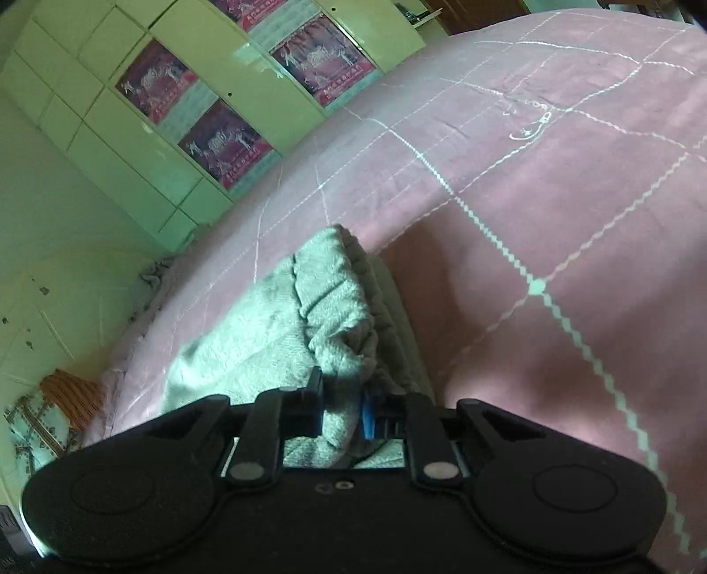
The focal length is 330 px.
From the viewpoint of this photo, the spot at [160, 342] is 0.73 m away.
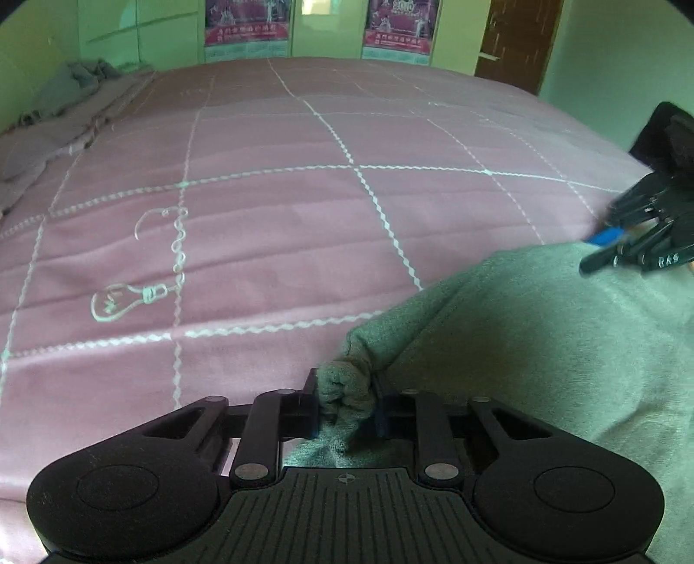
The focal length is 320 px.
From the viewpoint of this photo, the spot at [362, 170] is 0.20 m away.
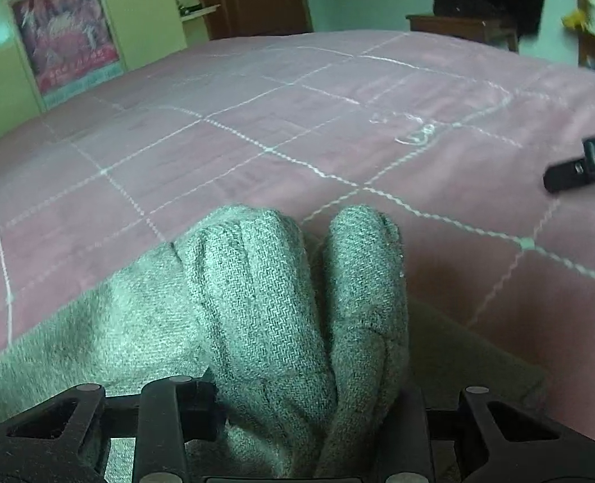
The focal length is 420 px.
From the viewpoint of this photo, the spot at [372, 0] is 2.45 m away.
